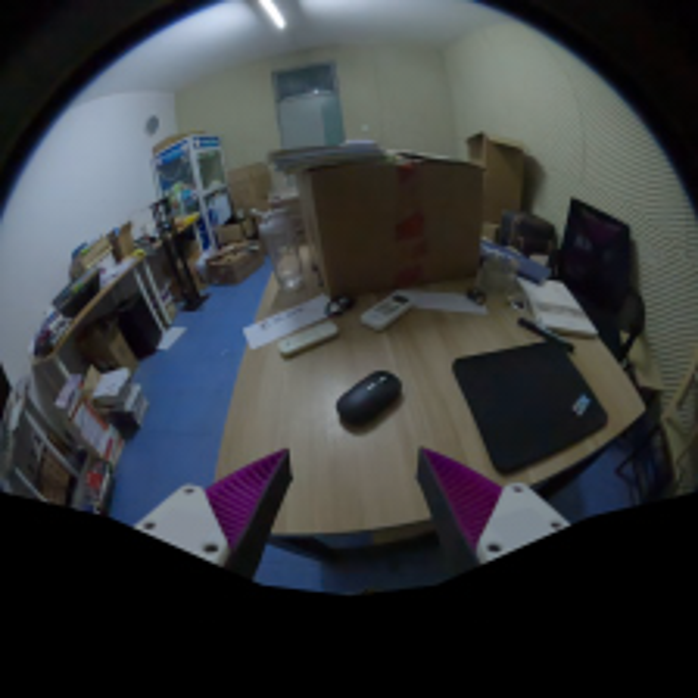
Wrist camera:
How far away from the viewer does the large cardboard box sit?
52.6 centimeters.
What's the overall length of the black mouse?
10.2 centimeters.
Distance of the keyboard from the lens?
50.8 centimeters.
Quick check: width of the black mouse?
5.7 centimeters.
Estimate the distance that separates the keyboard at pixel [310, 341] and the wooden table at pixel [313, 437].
20.3 centimeters.
